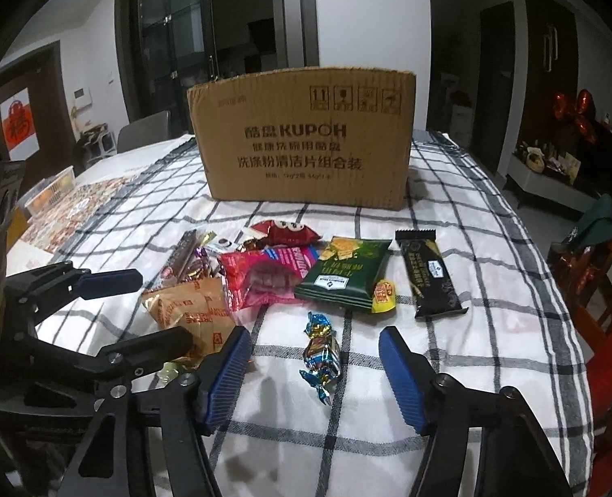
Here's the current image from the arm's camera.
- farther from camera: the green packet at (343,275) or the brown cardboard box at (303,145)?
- the brown cardboard box
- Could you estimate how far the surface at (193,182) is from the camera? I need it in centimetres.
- ~37.7 centimetres
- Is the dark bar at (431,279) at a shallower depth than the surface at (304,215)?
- yes
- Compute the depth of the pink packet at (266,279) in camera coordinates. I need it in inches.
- ~6.8 inches
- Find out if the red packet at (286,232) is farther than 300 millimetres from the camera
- no
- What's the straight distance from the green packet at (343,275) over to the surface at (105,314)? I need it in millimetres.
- ~223 millimetres
